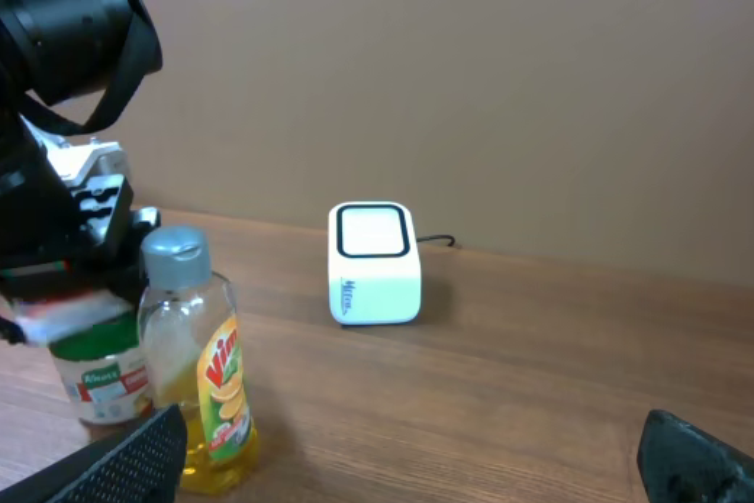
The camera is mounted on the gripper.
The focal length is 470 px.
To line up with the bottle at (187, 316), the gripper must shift left.
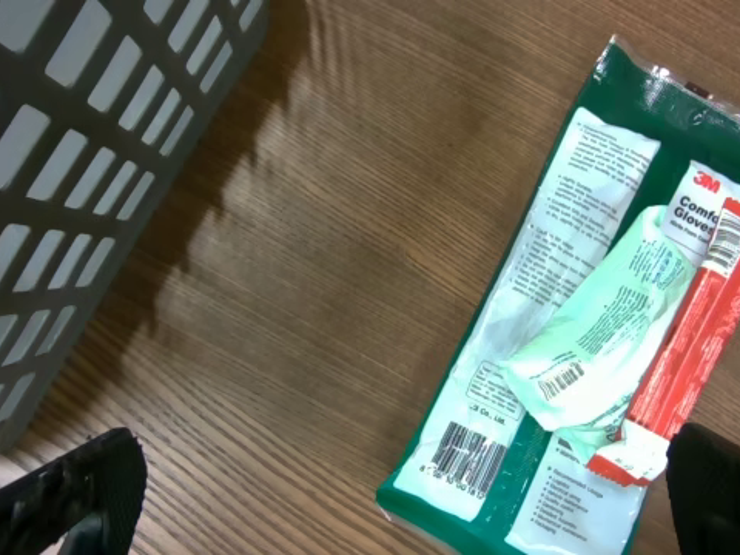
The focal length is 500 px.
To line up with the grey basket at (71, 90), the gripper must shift left.
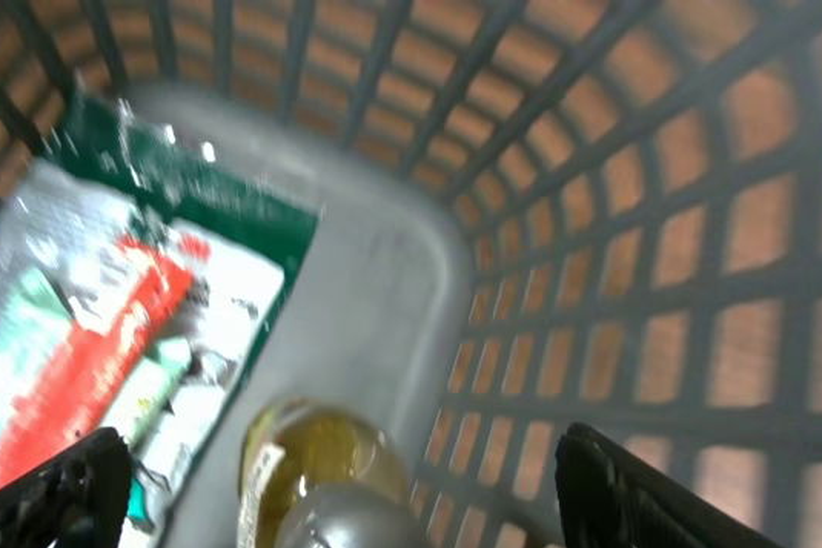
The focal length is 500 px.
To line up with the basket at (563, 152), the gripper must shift right.
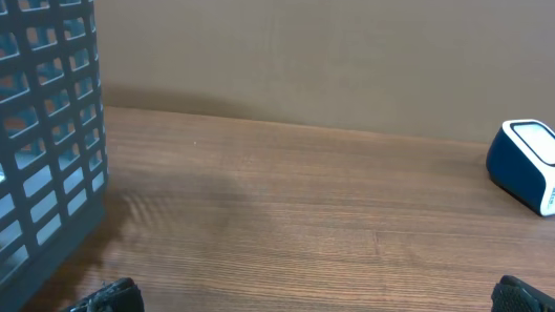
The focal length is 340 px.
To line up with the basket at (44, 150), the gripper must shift left.
